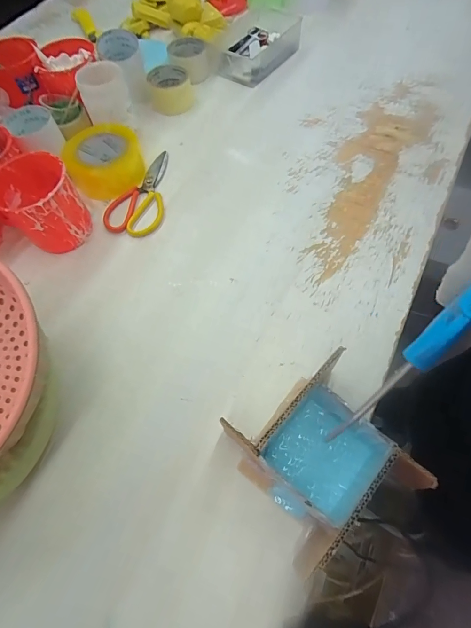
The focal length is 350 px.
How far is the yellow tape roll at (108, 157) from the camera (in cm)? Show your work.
Edges: (70, 178), (139, 143)
Actual span across the view ≈ 14.0 cm
Apparent span = √((139 − 70)² + (178 − 143)²) = 77 px
Distance = focal length × actual span ÷ apparent span = 350 × 14.0 ÷ 77 = 63.6 cm
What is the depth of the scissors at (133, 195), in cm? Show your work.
Edges: (103, 221), (168, 156)
Actual span across the view ≈ 16.5 cm
Apparent span = √((168 − 103)² + (221 − 156)²) = 92 px
Distance = focal length × actual span ÷ apparent span = 350 × 16.5 ÷ 92 = 62.8 cm
